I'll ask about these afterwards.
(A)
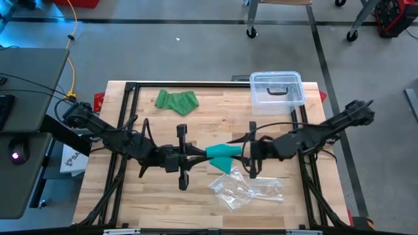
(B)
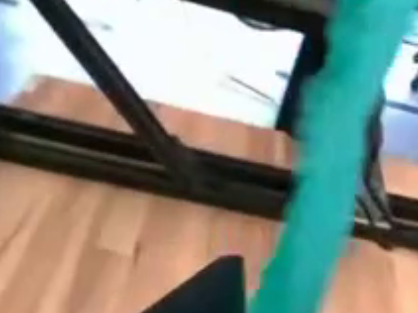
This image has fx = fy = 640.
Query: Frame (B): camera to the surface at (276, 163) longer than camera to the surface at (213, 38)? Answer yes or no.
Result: no
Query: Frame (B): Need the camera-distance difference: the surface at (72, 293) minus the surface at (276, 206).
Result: -13.2cm
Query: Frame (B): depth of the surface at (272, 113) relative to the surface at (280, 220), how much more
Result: 175.8cm
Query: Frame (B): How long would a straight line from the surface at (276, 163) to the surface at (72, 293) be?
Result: 30.3cm
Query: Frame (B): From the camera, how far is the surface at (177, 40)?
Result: 279.4cm
